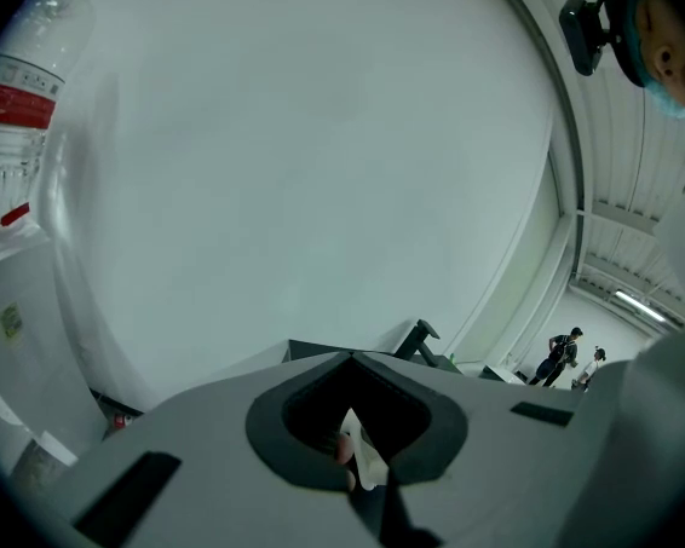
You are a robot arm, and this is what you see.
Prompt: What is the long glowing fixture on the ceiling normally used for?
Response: It is normally used to light up the room.

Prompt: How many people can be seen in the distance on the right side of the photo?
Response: Two people can be seen in the distance.

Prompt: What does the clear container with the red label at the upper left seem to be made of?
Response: It seems to be made of clear plastic.

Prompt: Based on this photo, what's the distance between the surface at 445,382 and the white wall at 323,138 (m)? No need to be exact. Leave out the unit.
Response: 0.40

